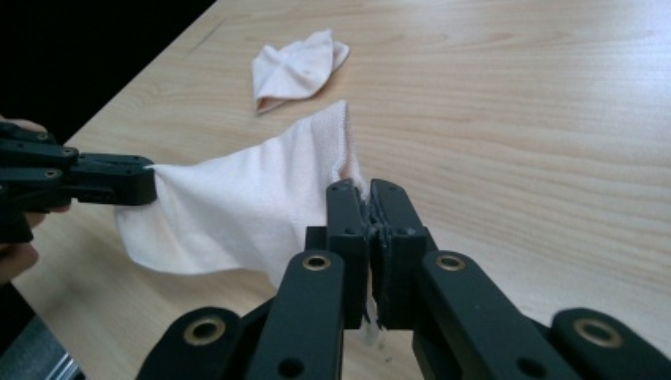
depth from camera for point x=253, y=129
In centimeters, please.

Approximately 31.3cm

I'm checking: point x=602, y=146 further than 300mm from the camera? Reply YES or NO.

NO

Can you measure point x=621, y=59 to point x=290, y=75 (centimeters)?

Approximately 24.5cm

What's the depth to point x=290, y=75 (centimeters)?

Approximately 31.6cm

